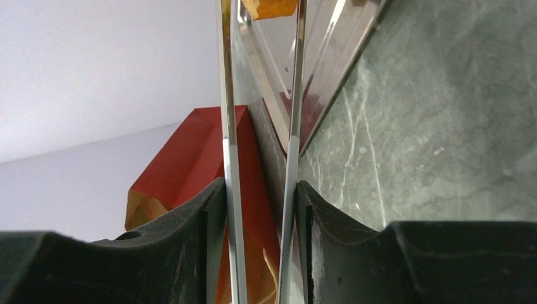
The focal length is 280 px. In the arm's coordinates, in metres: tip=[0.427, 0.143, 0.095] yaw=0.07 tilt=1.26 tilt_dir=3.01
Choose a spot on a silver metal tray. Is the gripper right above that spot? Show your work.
Silver metal tray: at (340, 19)
Spot straight below the gripper: (394, 153)
Offset right in the picture ≈ -0.074 m
Offset up in the picture ≈ 0.060 m
Picture right, in the arm's axes = (cos(yaw), sin(yaw)) = (cos(0.07), sin(0.07)) = (0.998, 0.070)
Picture up, in the arm's axes = (-sin(yaw), cos(yaw)) = (-0.070, 0.998)
Move = offset right · picture right + offset up · picture up = -0.074 · (0.998, 0.070) + 0.060 · (-0.070, 0.998) = (-0.078, 0.055) m
Goal = tip + move = (0.427, 0.143) + (-0.078, 0.055) = (0.349, 0.198) m
Length of the move = √((-0.078)² + 0.055²) = 0.095 m
Lined up (within 0.02 m)? 0.095 ≥ 0.02, so no
